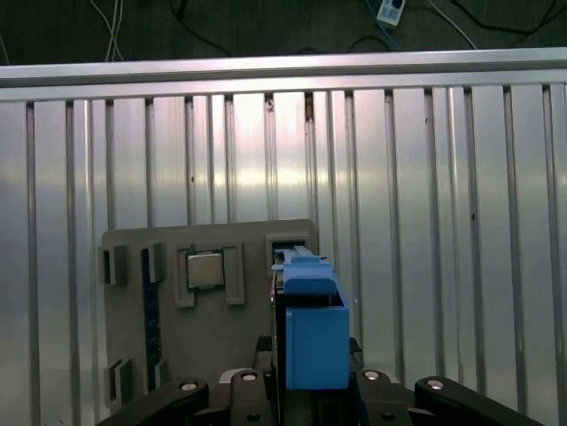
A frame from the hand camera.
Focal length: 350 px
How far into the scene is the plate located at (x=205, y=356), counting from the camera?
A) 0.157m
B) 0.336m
B
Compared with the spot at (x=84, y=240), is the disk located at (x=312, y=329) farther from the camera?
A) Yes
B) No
B
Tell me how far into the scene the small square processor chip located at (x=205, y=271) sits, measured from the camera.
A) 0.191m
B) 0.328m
B
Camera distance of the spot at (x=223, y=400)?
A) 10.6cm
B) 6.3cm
A
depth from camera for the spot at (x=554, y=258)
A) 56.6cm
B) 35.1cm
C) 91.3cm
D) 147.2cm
B
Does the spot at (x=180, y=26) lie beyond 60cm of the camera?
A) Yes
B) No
A
